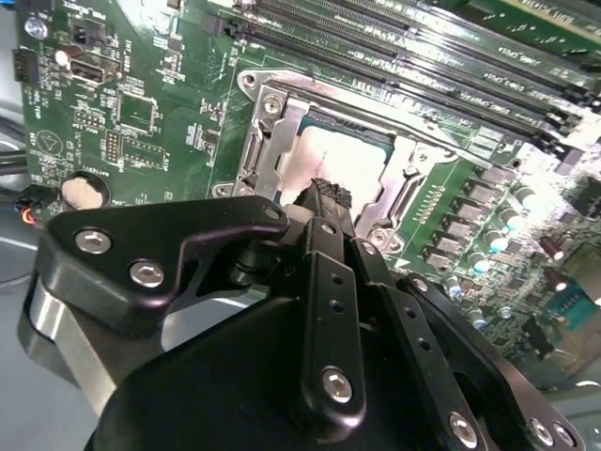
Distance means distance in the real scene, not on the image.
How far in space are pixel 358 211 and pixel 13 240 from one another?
186 millimetres

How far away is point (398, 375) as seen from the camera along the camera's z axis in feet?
0.257

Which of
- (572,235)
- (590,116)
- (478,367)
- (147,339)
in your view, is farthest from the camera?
(572,235)

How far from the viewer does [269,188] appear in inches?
6.89

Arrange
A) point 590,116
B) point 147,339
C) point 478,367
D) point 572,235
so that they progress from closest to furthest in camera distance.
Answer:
point 147,339
point 478,367
point 590,116
point 572,235

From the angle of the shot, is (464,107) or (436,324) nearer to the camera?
(436,324)

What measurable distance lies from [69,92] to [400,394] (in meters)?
0.177

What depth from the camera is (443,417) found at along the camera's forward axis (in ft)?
0.214

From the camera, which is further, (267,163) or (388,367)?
(267,163)

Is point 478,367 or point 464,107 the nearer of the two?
point 478,367

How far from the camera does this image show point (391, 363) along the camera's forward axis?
0.082 metres

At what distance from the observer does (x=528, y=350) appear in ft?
0.747

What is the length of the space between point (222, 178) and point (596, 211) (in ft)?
0.578

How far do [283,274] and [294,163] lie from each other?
7.2cm

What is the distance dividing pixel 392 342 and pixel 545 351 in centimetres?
17.1

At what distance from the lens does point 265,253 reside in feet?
0.348

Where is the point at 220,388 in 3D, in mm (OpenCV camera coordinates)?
(-13, 27, 60)

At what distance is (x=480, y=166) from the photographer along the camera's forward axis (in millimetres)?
170

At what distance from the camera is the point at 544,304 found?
21.5 cm

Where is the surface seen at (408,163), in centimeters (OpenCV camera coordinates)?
(5.0, -2.7, 16.9)

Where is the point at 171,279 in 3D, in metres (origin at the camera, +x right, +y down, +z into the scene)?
(-0.024, 0.011, 0.071)

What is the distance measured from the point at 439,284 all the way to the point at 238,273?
0.143m

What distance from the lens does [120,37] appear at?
150 mm
